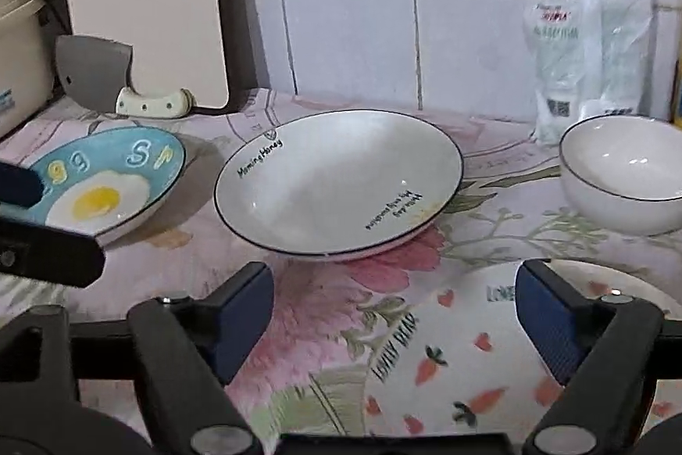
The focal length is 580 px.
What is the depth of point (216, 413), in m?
0.062
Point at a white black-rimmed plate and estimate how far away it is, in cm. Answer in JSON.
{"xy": [339, 184], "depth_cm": 49.4}
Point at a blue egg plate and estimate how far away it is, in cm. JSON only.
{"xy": [112, 184], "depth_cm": 52.8}
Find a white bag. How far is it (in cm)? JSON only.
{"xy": [589, 62], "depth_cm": 48.5}
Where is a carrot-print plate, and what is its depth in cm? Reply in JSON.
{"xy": [464, 367], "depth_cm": 32.2}
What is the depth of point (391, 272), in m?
0.407
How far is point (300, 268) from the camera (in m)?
0.418
